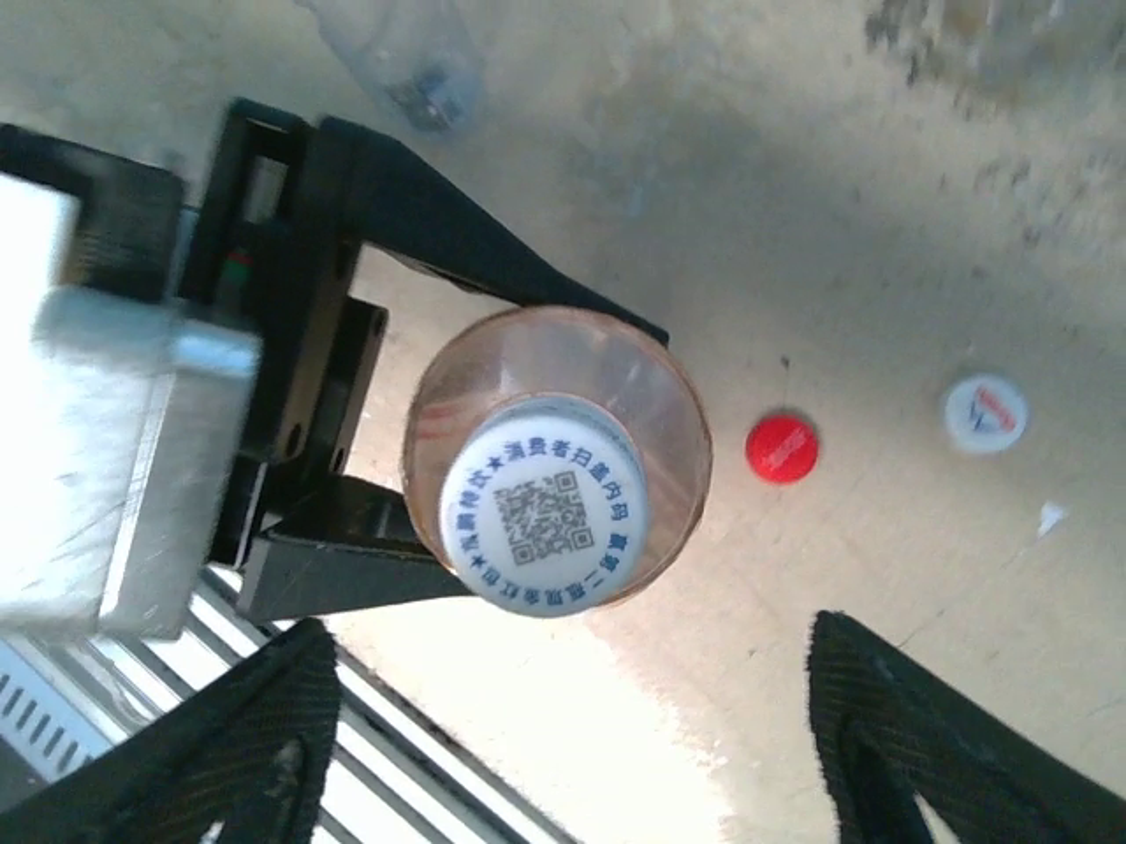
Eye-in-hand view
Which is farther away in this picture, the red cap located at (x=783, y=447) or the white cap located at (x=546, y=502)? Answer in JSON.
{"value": "red cap"}
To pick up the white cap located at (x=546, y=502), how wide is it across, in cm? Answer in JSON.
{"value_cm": 2.9}
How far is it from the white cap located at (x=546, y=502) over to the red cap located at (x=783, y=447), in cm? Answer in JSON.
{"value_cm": 22.3}
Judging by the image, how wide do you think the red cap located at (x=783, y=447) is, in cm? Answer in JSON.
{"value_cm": 3.0}
